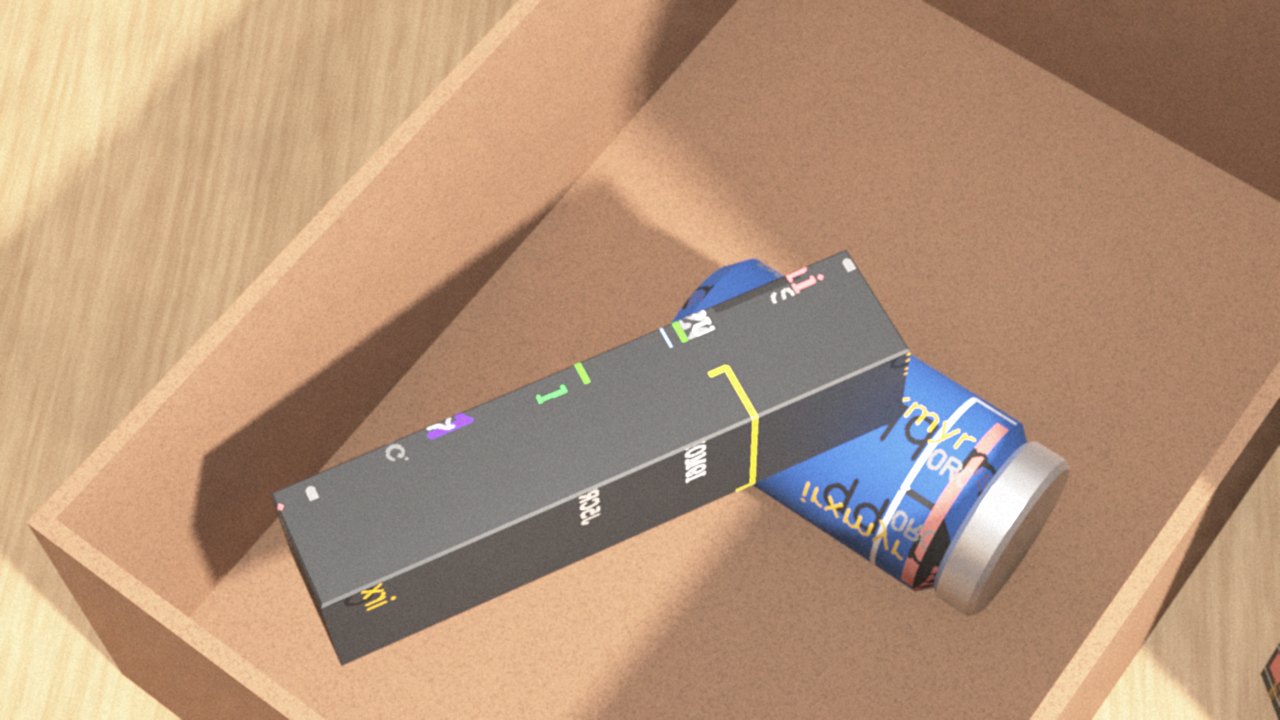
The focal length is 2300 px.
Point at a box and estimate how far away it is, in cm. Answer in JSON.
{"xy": [592, 455], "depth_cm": 65.6}
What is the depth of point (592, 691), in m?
0.736
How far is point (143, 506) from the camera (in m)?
0.681
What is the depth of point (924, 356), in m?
0.790
